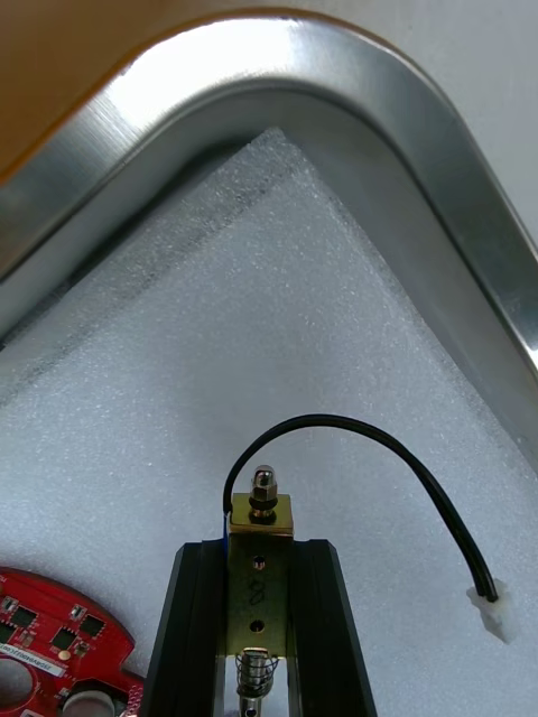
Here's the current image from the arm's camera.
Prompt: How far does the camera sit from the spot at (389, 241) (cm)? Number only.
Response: 9.5

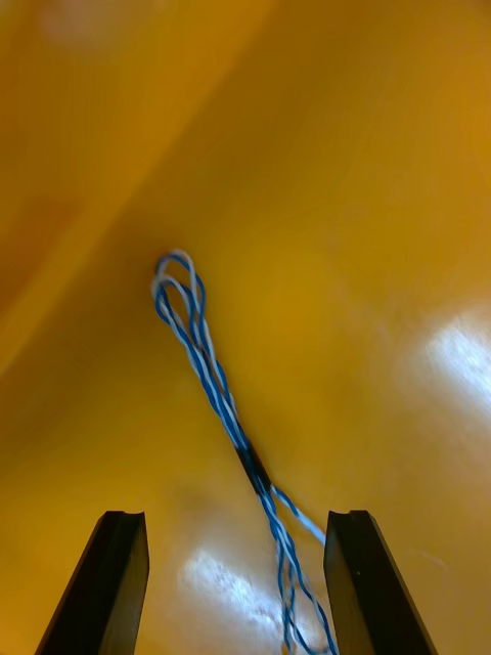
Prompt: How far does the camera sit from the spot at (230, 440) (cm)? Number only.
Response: 12.8

